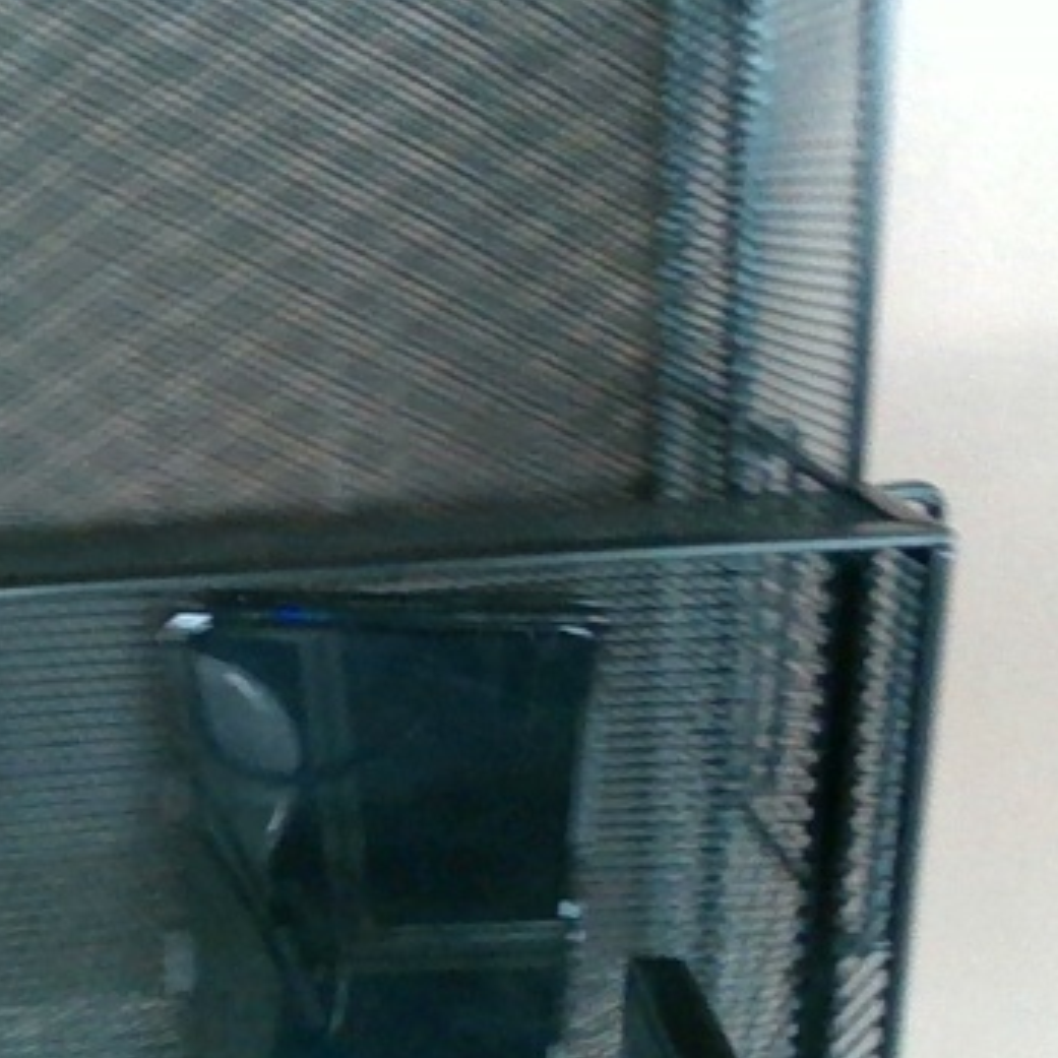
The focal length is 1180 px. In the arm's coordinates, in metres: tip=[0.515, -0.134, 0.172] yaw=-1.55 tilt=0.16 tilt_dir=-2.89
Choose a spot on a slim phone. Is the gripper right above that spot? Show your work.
Slim phone: at (388, 861)
Spot straight below the gripper: (293, 841)
Gap right in the image ≈ 0.017 m
Gap up in the image ≈ -0.004 m
Image right, in the arm's axes = (cos(yaw), sin(yaw)) = (cos(-1.55), sin(-1.55)) = (0.021, -1.000)
Image up, in the arm's axes = (-sin(yaw), cos(yaw)) = (1.000, 0.021)
Move = gap right · image right + gap up · image up = 0.017 · (0.021, -1.000) + (-0.004) · (1.000, 0.021) = (-0.004, -0.017) m
Target = tip + move = (0.515, -0.134) + (-0.004, -0.017) = (0.511, -0.151) m
Distance to move = √((-0.004)² + (-0.017)²) = 0.017 m
Lined up (within 0.02 m)? 0.017 < 0.02, so yes
